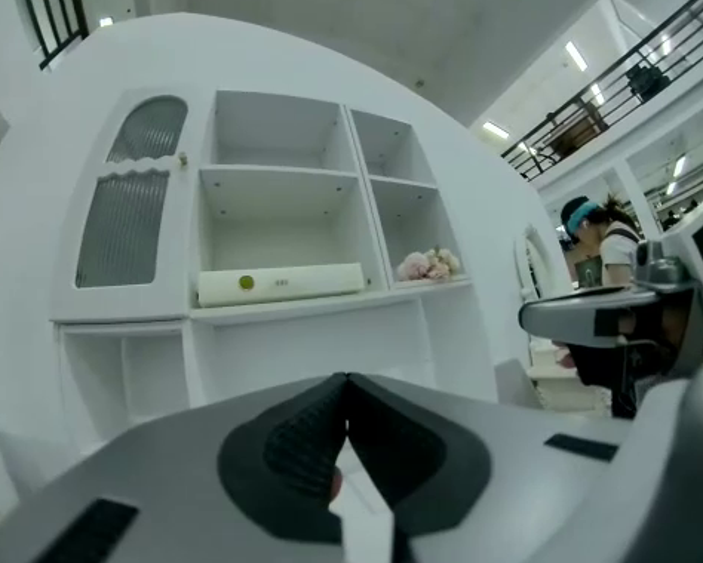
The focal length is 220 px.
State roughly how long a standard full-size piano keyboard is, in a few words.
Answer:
About 1.2 metres
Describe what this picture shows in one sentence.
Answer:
A wrist or gripper camera looks up at a white shelving unit holding a long pale box and some flowers, with a person and robotic equipment off to the right.
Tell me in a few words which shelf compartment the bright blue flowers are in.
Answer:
The flowers are pale pink and cream, in the right-hand compartment.
how far away is the box seen at 279,282 from the camera in this shot
Answer:
0.404 metres.
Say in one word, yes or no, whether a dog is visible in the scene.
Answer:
No
